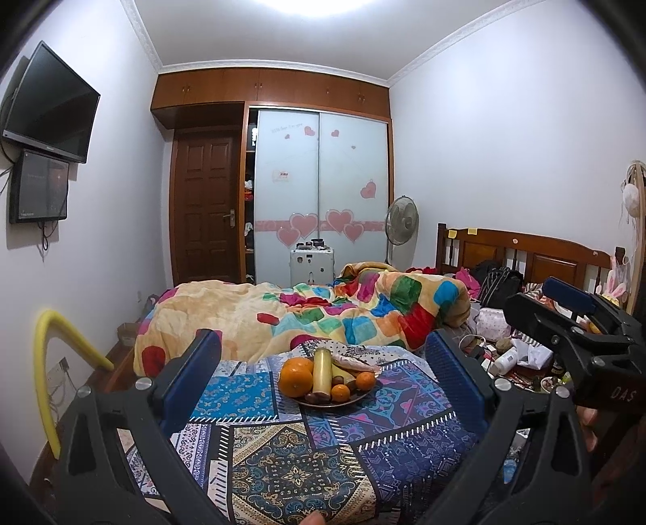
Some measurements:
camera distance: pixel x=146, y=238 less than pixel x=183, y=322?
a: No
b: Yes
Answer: a
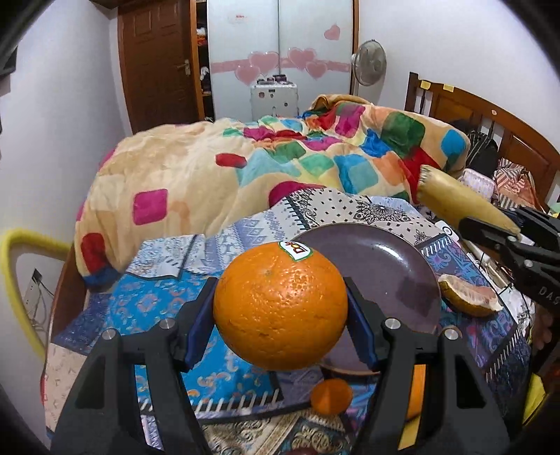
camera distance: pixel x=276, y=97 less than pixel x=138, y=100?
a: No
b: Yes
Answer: b
